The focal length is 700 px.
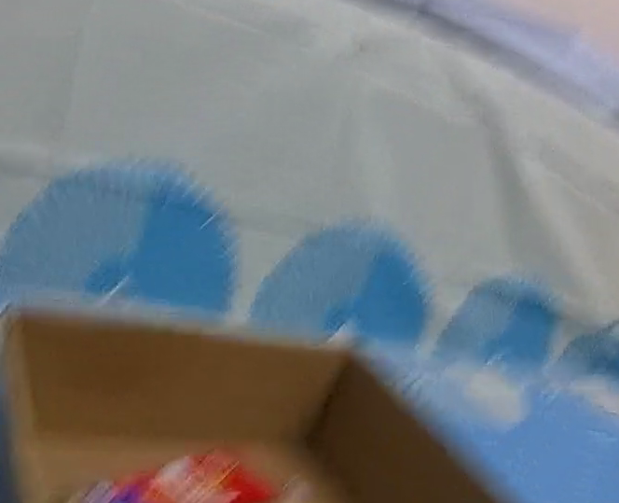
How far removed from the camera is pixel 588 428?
944 millimetres

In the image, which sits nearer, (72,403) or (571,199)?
(72,403)

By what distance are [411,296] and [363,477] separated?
446 mm

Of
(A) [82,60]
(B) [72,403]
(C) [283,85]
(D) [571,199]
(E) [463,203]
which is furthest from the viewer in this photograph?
(D) [571,199]

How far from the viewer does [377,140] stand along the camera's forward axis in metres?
0.870

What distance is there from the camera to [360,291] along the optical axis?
2.932 feet

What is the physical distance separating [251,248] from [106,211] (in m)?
0.178

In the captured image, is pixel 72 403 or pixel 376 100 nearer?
pixel 72 403

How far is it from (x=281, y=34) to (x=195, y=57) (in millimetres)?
114

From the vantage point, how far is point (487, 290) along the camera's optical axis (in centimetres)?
101.4

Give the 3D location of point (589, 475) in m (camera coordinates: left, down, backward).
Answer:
(-0.367, 0.260, -0.800)

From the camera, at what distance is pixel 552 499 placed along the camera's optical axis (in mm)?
707

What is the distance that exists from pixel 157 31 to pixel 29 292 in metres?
0.307

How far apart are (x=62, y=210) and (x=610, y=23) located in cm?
111.2

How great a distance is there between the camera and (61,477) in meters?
0.433

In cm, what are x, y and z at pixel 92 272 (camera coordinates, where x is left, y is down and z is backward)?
(22.6, 2.0, -70.5)

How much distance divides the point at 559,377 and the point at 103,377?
0.858m

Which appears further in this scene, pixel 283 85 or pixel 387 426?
pixel 283 85

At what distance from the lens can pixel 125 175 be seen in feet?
2.319

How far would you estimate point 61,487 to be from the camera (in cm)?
42.1

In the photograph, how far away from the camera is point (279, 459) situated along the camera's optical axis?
0.550m

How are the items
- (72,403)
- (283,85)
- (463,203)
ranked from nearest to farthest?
(72,403), (283,85), (463,203)

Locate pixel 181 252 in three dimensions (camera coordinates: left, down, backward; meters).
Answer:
(0.140, 0.000, -0.756)
